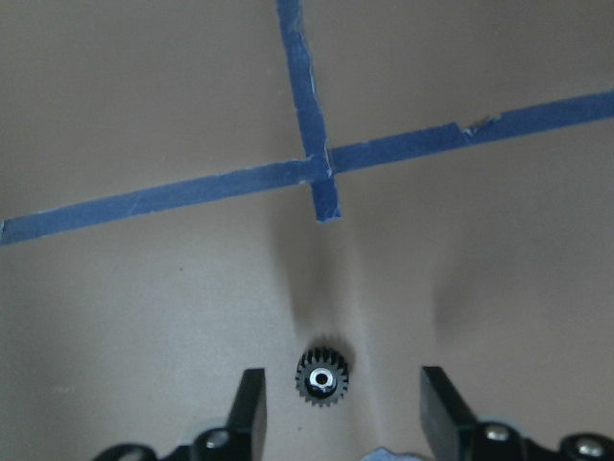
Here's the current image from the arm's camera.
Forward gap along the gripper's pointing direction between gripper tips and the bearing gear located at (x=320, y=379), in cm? 2.3 cm
